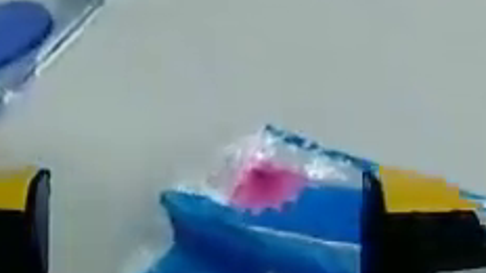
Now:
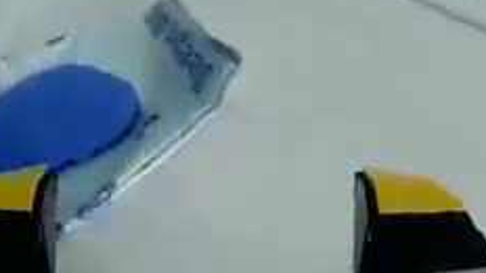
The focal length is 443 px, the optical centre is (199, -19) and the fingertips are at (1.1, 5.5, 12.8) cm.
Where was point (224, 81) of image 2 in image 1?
out of view
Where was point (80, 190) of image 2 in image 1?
[13, 77]
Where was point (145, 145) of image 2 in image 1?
[53, 36]
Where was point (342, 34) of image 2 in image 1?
out of view
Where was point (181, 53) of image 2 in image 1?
out of view
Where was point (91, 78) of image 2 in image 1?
[15, 8]
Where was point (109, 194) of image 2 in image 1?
[33, 71]
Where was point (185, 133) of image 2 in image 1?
[81, 23]
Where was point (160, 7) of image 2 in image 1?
out of view
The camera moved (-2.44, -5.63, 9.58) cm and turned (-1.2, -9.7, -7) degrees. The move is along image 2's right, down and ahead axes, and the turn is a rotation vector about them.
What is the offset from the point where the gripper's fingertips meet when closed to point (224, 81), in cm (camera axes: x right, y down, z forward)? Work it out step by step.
Match in image 1: out of view, so can't triangulate
Estimated depth ≈ 20.8 cm
Right of the camera = (x - centre x) * depth / focal length = (224 - 199) * 20.8 / 443 = 1.2 cm
Down from the camera = (y - centre y) * depth / focal length = (81 - (-19)) * 20.8 / 443 = 4.7 cm
From the fingertips = (right, down, depth) - fingertips = (1.2, 4.7, 20.8) - (1.1, 5.5, 12.8) = (0.1, -0.8, 8.0) cm
Would the fingertips close on that exact spot? no
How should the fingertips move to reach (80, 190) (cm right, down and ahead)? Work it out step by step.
Match in image 1: (13, 77)
Lens distortion: too large to triangulate
Estimated depth ≈ 18.8 cm
Right of the camera ≈ -5.6 cm
Down from the camera ≈ 9.9 cm
From the fingertips = (right, down, depth) - fingertips = (-5.6, 9.9, 18.8) - (1.1, 5.5, 12.8) = (-6.7, 4.4, 6.0) cm
Would the fingertips close on that exact spot? no
